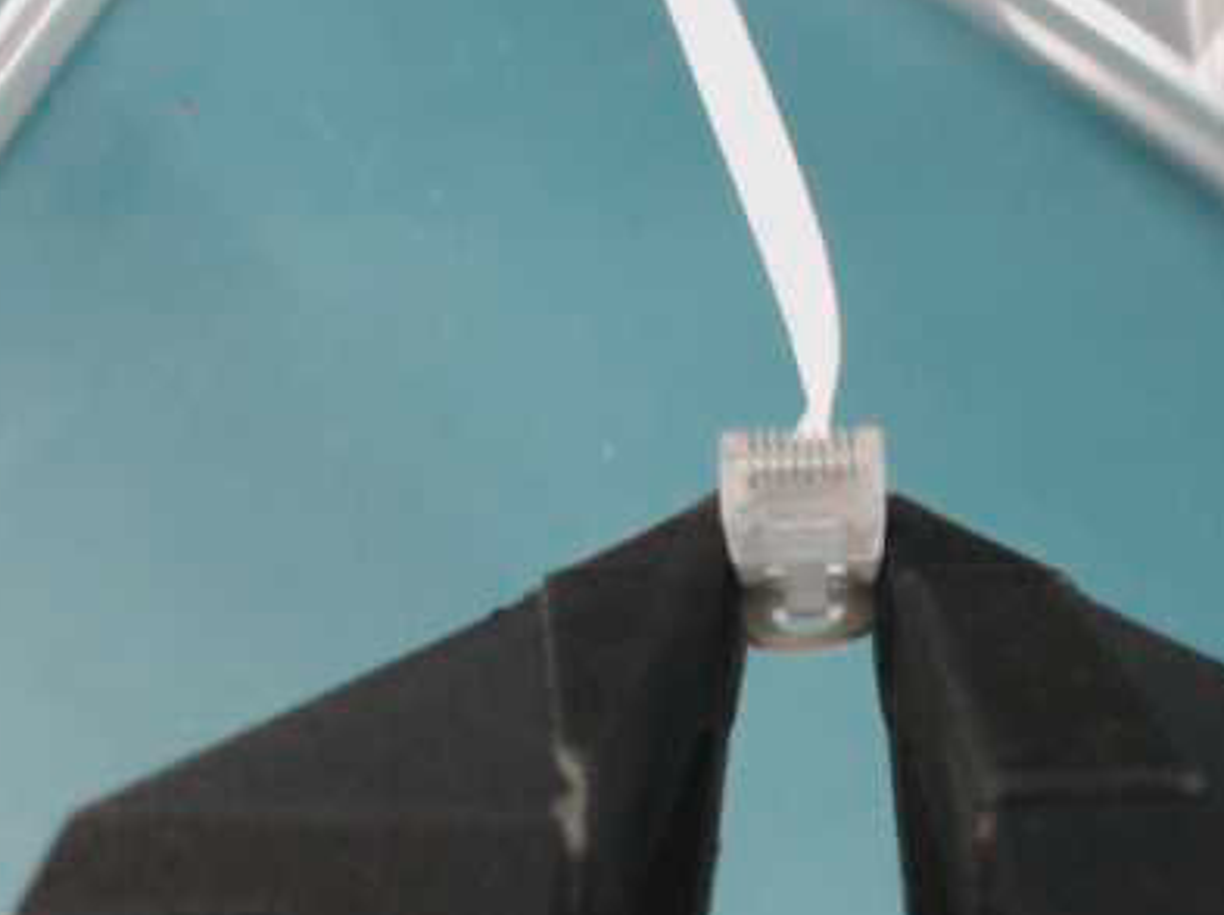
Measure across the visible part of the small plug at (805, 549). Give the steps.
Physical size ≈ 1.7 cm
Opposite edges: (800, 437), (811, 649)
Size in the image = sqrt((811 - 800)^2 + (649 - 437)^2) = 212 px
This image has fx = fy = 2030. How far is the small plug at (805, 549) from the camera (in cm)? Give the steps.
Distance from the camera = focal length * physical size / size in the image = 2030 * 1.7 / 212 = 16.3 cm
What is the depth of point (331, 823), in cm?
8.2
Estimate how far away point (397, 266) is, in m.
0.252
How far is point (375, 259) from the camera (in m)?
0.252
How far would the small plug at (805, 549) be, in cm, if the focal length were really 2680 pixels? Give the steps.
Distance from the camera = focal length * physical size / size in the image = 2680 * 1.7 / 212 = 21.5 cm
